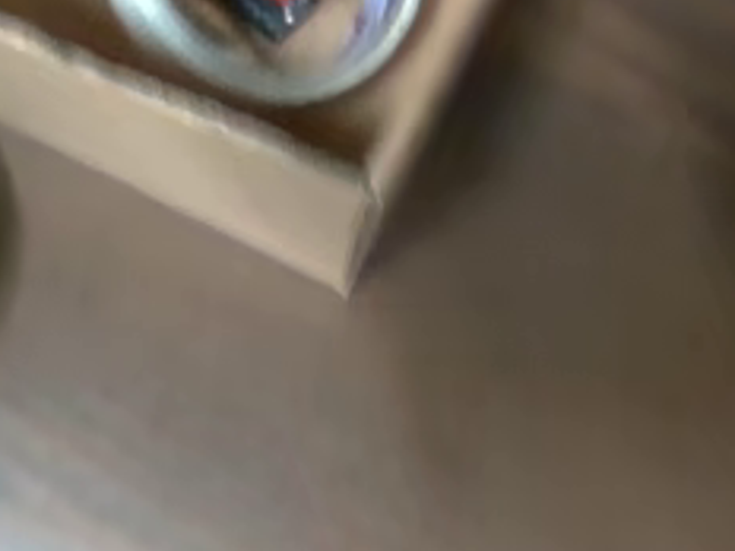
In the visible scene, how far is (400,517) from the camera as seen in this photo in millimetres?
290

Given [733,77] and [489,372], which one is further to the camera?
[733,77]

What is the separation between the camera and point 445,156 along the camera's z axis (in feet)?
1.032

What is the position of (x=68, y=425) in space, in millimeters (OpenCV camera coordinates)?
(-86, 43, 286)

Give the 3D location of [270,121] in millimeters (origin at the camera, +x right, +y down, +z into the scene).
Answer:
(-30, -46, 311)

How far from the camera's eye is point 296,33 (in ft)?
1.027

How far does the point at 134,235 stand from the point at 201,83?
0.167 feet

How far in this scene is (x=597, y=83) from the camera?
1.065 ft

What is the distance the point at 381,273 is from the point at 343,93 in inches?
2.21

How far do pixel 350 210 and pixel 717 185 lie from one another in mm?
148

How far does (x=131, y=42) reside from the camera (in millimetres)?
312

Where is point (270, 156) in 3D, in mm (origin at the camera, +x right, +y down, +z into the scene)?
(-20, -24, 208)

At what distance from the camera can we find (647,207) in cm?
31.7

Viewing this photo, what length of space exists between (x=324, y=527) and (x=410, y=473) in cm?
2.9

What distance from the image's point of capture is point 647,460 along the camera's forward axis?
30.0cm

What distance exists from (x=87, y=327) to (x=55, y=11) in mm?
99

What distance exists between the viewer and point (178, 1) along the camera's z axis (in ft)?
1.028

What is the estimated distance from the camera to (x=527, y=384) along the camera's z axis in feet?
0.989

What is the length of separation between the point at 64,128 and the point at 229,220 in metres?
0.051
